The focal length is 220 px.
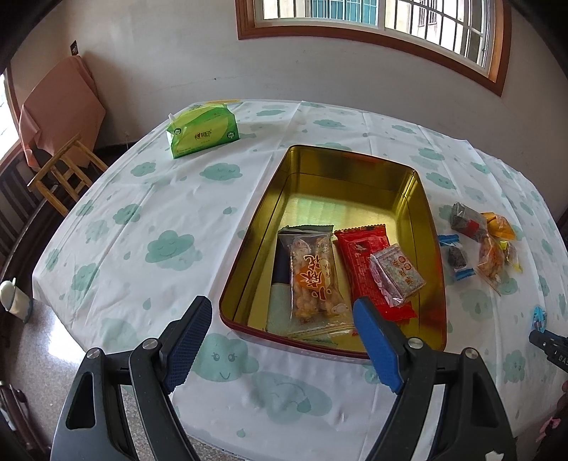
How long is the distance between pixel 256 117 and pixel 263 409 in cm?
53.5

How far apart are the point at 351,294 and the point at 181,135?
1.243 ft

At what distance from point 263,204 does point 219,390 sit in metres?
0.177

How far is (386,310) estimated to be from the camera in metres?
0.173

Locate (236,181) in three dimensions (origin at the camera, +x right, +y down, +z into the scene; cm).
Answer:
(-6.7, -8.8, 30.7)

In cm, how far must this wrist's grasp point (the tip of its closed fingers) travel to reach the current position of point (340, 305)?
5.5

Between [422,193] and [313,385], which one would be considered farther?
[422,193]

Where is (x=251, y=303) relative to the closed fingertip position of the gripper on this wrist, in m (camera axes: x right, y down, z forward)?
(-0.029, 0.023, 0.066)

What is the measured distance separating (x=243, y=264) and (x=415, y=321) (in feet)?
0.564

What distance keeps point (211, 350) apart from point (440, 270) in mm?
214

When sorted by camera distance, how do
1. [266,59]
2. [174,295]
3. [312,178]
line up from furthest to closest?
[266,59]
[312,178]
[174,295]

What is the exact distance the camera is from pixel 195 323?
8.8 centimetres

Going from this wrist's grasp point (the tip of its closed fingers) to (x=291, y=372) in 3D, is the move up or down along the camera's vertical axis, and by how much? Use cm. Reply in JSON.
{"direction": "down", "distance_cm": 7.5}

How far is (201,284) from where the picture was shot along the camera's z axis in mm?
210

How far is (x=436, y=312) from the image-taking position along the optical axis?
143 millimetres

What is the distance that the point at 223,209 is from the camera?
0.897ft

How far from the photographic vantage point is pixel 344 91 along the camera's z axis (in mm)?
952

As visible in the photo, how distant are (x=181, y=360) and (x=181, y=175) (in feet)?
1.068

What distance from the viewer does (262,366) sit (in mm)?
162

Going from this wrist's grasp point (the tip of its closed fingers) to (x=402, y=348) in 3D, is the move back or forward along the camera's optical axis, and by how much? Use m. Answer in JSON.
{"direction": "back", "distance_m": 0.063}

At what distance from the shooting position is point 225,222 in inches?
10.21

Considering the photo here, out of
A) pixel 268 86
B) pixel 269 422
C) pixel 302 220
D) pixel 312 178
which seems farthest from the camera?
pixel 268 86

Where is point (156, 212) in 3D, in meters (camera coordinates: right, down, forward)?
(-0.183, -0.042, 0.277)

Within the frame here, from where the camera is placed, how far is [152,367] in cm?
5.6

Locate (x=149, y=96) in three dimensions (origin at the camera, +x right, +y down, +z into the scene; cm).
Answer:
(-102.4, -111.4, 117.2)

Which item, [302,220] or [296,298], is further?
[302,220]
